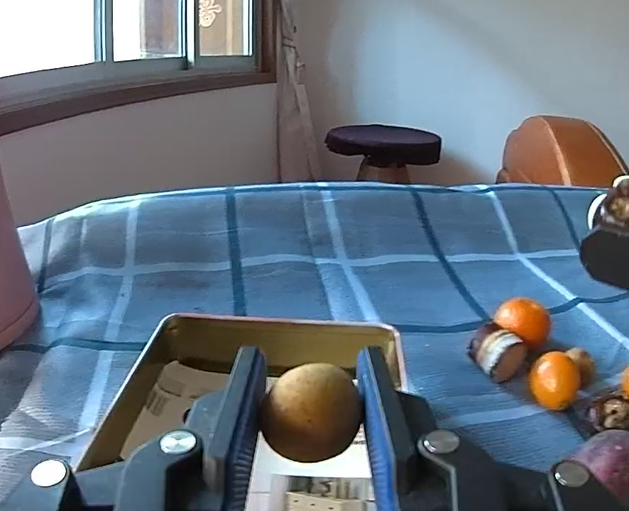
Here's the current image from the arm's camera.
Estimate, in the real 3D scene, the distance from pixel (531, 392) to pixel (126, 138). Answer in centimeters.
142.6 centimetres
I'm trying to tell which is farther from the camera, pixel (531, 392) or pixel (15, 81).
pixel (15, 81)
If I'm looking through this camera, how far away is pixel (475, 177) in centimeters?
245.6 centimetres
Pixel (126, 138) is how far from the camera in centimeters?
134.4 centimetres
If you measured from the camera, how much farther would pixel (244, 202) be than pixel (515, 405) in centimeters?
19.6 centimetres
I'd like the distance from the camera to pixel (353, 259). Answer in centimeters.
41.7 centimetres
